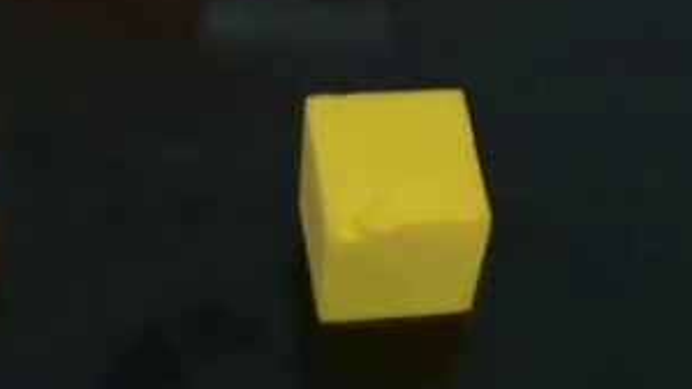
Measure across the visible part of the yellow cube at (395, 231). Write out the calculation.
True size ≈ 4.9 cm
Opposite edges: (388, 94), (400, 316)
Size in pixels = sqrt((400 - 388)^2 + (316 - 94)^2) = 222 px
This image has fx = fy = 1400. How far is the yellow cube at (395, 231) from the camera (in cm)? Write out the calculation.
Depth = focal length * true size / size in pixels = 1400 * 4.9 / 222 = 30.9 cm
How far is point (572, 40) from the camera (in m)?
0.377
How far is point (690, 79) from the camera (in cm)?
37.6
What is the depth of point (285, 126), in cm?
34.6
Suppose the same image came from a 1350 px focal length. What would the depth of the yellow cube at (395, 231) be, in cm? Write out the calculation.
Depth = focal length * true size / size in pixels = 1350 * 4.9 / 222 = 29.8 cm
